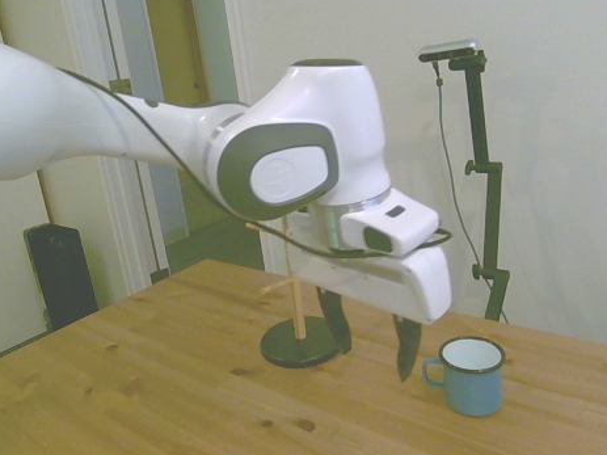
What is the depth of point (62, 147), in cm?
42.4
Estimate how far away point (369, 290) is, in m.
0.536
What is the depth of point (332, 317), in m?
0.614
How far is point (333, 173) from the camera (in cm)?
45.7
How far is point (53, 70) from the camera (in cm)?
40.1
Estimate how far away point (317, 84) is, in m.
0.450
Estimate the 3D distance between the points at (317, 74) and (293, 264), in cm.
25.0
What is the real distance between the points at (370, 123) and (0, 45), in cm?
30.0
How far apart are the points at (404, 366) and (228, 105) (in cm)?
33.3
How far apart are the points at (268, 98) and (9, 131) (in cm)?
20.7
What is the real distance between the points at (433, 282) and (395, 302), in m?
0.052
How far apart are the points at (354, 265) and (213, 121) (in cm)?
20.7
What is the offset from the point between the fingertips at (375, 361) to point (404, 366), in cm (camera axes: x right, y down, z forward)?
2.2, -1.0, -5.1
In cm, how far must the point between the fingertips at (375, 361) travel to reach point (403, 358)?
6.2
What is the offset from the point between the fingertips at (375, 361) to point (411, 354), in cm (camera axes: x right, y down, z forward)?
2.9, -2.2, -5.0
